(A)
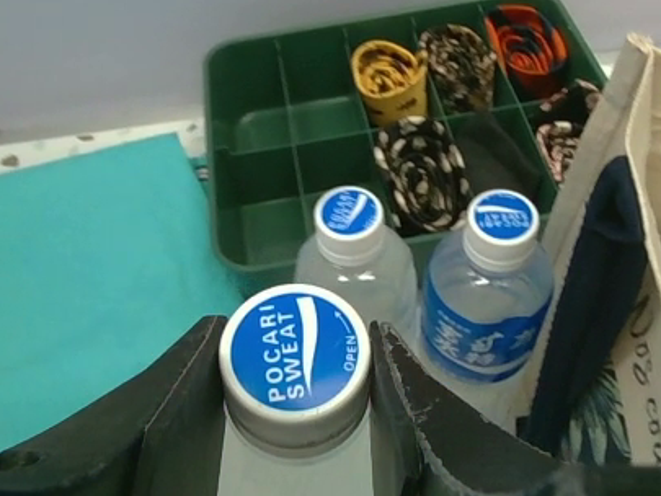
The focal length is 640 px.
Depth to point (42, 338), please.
0.463 meters.
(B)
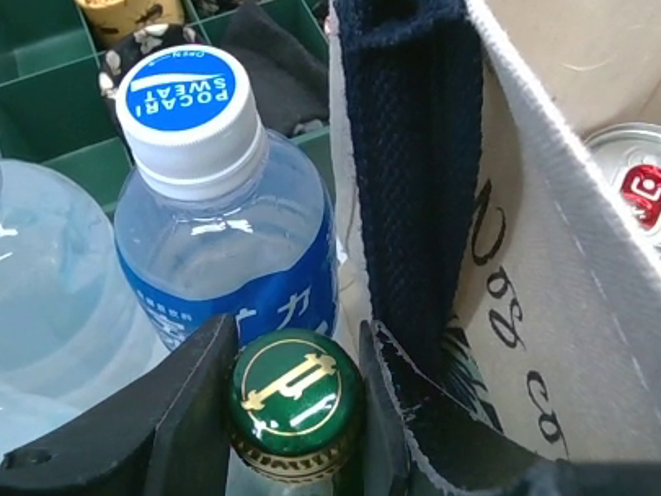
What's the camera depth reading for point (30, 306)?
0.167 meters.
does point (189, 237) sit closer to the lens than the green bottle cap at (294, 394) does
Nope.
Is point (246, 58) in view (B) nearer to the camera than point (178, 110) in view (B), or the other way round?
Point (178, 110) in view (B).
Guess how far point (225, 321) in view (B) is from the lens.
0.142 meters.
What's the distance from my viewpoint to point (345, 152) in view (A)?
0.501 meters.
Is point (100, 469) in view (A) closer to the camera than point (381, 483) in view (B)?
Yep.
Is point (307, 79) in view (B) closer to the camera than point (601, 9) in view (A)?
Yep.
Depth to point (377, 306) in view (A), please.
0.305 meters.
